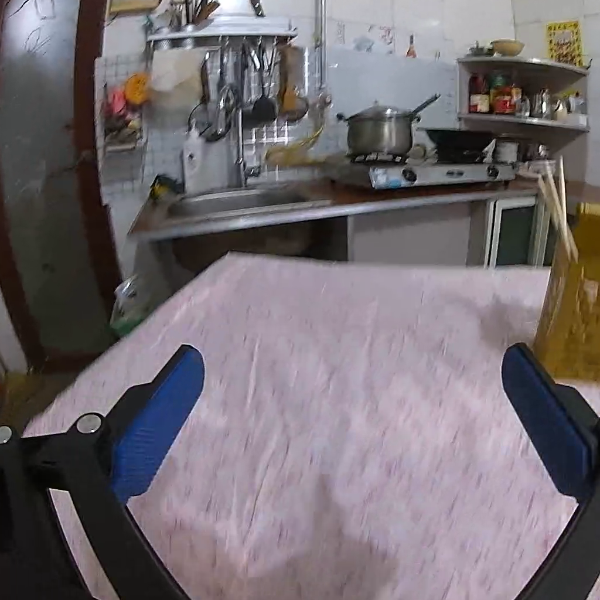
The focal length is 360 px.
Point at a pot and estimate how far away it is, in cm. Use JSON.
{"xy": [381, 129], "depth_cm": 121.9}
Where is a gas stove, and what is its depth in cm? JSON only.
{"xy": [427, 171], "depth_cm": 121.4}
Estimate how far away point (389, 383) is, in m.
0.32
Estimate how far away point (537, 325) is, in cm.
39.8
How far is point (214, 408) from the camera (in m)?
0.27
